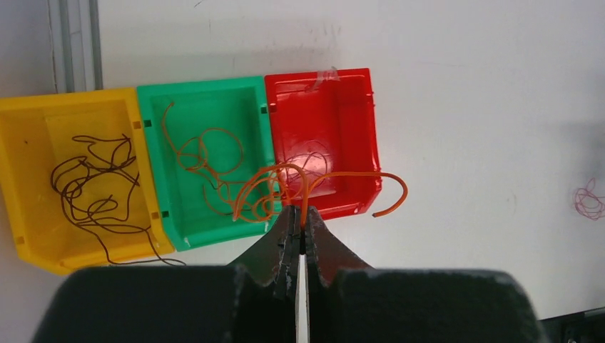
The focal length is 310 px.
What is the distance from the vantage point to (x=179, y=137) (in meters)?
0.365

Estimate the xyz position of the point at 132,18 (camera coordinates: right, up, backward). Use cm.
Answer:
(-19.9, 17.6, -34.8)

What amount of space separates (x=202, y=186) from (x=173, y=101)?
0.106 meters

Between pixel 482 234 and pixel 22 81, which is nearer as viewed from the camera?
pixel 22 81

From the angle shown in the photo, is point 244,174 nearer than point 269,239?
No

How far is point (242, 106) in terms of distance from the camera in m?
0.384

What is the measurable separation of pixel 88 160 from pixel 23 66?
108 mm

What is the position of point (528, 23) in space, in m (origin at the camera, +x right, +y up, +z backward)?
(0.355, 0.241, -0.490)

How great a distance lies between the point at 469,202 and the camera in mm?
493

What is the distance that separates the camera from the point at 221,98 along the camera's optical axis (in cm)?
36.1

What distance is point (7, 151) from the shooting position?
0.265m

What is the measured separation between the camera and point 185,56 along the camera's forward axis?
366 millimetres

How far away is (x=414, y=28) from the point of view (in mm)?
440

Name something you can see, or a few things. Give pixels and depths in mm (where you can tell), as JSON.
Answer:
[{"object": "orange wire", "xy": [357, 174]}, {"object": "red bin", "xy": [343, 121], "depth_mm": 408}, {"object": "green bin", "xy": [235, 107], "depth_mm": 382}]

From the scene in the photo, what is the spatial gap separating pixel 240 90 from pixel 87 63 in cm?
19.3

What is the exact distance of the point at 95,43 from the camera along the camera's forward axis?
34.6 cm

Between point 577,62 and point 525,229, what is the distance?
11.77 inches

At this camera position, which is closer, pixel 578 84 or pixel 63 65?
pixel 63 65
